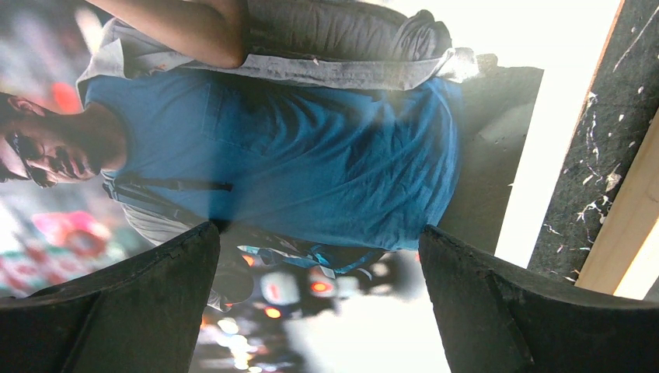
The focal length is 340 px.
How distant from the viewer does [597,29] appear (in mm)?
102

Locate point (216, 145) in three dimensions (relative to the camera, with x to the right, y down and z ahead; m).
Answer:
(-0.041, -0.017, 0.127)

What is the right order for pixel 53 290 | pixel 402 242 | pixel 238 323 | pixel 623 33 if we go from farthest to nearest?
pixel 238 323
pixel 402 242
pixel 623 33
pixel 53 290

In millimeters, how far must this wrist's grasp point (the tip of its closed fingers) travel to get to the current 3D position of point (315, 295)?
47

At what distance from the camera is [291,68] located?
11.1 cm

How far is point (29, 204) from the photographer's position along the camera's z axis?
142mm

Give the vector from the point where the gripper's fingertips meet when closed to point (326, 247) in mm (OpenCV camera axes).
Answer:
(4, 9, 8)

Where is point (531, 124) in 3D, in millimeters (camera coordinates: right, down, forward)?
(75, -24, 121)

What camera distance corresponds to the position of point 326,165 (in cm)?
13.2

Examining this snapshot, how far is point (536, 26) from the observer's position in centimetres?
10.2

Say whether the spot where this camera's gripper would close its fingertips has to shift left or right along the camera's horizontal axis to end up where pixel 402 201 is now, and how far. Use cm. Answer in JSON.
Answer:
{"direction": "right", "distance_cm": 3.5}

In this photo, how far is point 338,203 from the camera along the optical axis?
0.469 feet

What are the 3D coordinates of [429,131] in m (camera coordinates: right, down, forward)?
(0.039, -0.021, 0.123)

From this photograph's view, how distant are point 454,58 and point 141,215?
5.47 inches

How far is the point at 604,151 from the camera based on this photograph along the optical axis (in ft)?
0.43

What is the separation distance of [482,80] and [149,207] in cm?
13.9

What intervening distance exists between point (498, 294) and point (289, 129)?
84mm

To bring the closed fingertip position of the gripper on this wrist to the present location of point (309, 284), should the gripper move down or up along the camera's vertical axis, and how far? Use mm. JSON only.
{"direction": "down", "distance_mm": 31}

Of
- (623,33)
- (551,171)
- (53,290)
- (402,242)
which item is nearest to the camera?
(53,290)

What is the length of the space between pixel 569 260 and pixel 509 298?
0.12 m

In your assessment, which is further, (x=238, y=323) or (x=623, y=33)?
(x=238, y=323)

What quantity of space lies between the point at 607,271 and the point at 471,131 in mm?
101

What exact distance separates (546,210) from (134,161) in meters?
0.17

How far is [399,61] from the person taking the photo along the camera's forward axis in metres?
0.11

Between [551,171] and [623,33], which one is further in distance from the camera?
[551,171]

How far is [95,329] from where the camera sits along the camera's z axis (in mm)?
68

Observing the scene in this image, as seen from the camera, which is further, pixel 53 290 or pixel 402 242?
pixel 402 242
